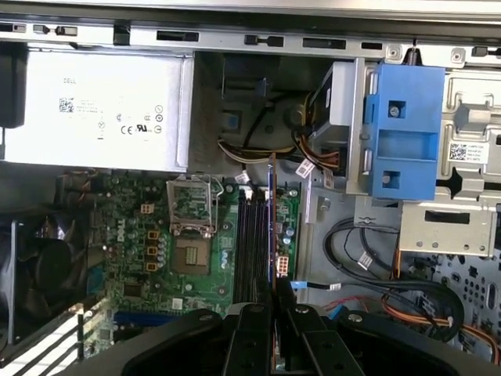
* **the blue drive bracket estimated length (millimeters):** 81
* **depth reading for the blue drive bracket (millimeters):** 188
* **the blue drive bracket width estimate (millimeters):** 46
